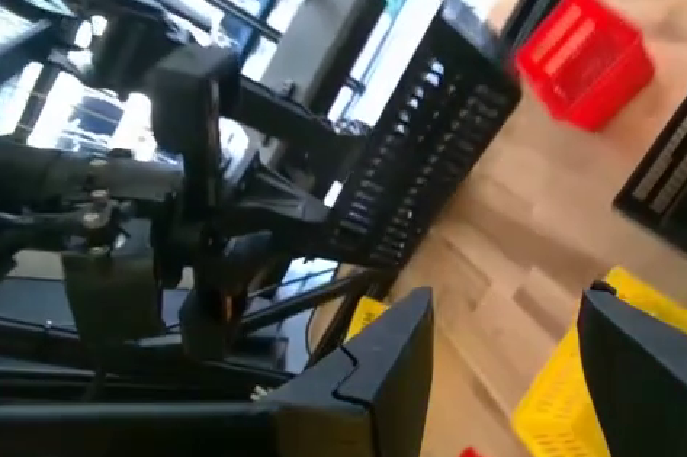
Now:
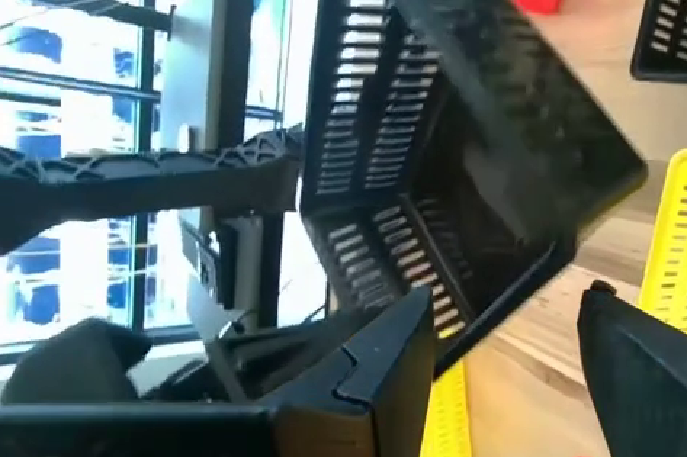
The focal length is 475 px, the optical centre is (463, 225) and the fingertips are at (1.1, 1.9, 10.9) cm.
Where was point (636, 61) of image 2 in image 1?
[618, 198]
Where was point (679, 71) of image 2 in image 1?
[644, 217]
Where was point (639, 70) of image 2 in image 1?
[616, 205]
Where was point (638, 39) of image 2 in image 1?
[625, 185]
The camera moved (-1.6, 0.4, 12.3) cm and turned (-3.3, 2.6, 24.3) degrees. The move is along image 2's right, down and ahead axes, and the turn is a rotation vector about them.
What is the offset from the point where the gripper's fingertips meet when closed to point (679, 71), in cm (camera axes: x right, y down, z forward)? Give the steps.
In image 1: (644, 217)
Lens distortion: small
With the camera's turn undone = (644, 217) rotated by (3.3, -2.6, -24.3) degrees = (597, 122)
Disparity in x = 597 - 679 = -82 px
Pixels from centre = 597 - 463 = 134 px
Depth = (focal length · move right - pixels from centre · move ahead) / disparity = (475 · (-1.6) - 134 · 12.3) / (-82) = (-760 - 1648.2) / (-82) = -2408.2 / (-82) = 29.4 cm
Right of the camera = (x - centre x) · depth / focal length = (679 - 463) · 29.4 / 475 = 13.4 cm
Down from the camera = (y - centre y) · depth / focal length = (71 - 225) · 29.4 / 475 = -9.5 cm
Offset = (right, down, depth) - fingertips = (13.4, -9.5, 29.4) - (1.1, 1.9, 10.9) = (12.3, -11.4, 18.5) cm
Between the fingers? no
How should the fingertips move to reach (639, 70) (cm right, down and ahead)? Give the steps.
In image 1: (616, 205)
Lens distortion: small
With the camera's turn undone = (616, 205) rotated by (3.3, -2.6, -24.3) degrees = (567, 122)
Disparity in x = 567 - 639 = -72 px
Pixels from centre = 567 - 463 = 104 px
Depth = (focal length · move right - pixels from centre · move ahead) / disparity = (475 · (-1.6) - 104 · 12.3) / (-72) = (-760 - 1279.2) / (-72) = -2039.2 / (-72) = 28.3 cm
Right of the camera ≈ 10.6 cm
Down from the camera ≈ -9.4 cm
Offset = (right, down, depth) - fingertips = (10.6, -9.4, 28.3) - (1.1, 1.9, 10.9) = (9.5, -11.3, 17.4) cm
Between the fingers? no
